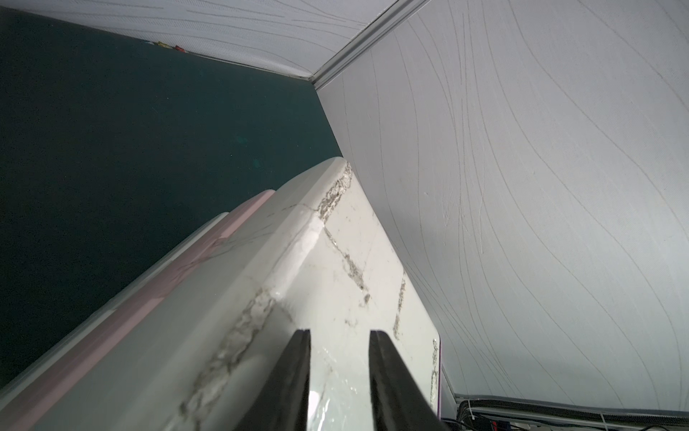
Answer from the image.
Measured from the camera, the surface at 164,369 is 7 cm away.
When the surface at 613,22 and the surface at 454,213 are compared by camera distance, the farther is the surface at 454,213.
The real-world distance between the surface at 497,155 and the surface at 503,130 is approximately 5 cm.
